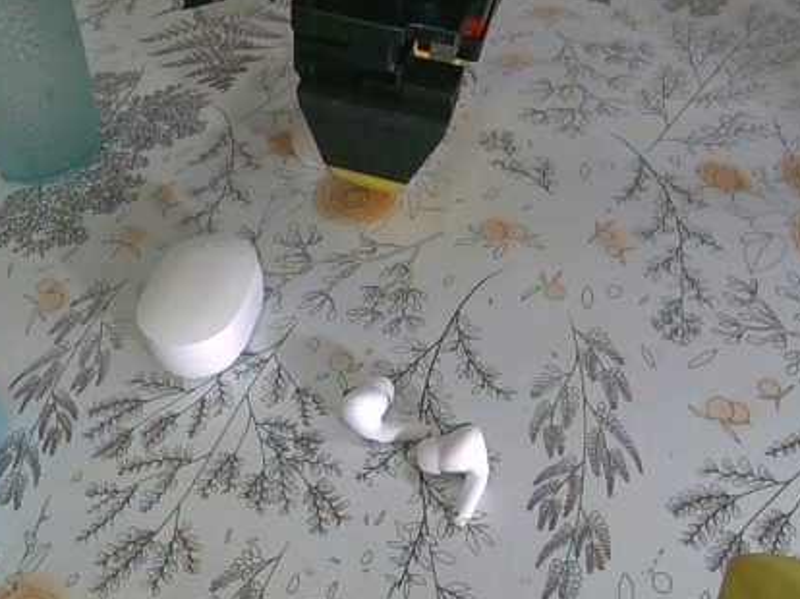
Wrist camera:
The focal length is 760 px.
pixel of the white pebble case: (200,304)
